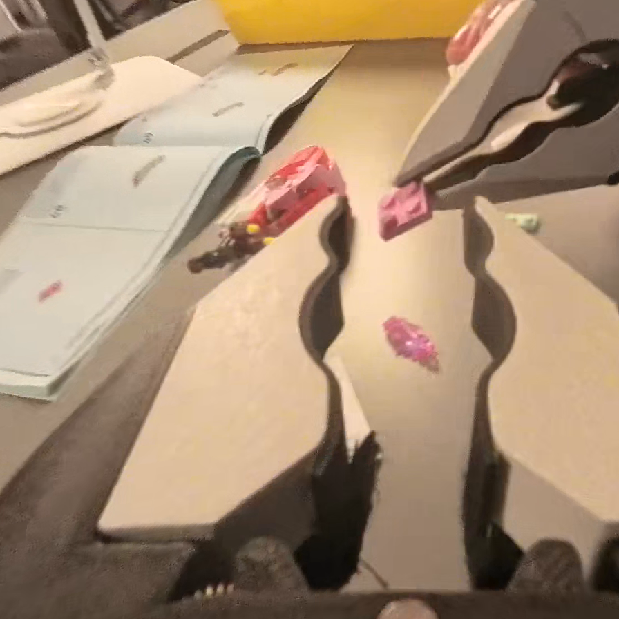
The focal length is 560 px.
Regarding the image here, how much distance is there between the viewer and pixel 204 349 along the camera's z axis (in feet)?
0.30

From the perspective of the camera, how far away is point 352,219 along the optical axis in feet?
0.97

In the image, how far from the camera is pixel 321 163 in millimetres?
282

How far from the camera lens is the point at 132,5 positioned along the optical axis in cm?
328.7

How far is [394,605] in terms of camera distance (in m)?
0.06

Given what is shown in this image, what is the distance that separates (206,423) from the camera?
0.265 feet

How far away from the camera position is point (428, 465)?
185mm

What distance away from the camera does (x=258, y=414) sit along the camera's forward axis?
81mm
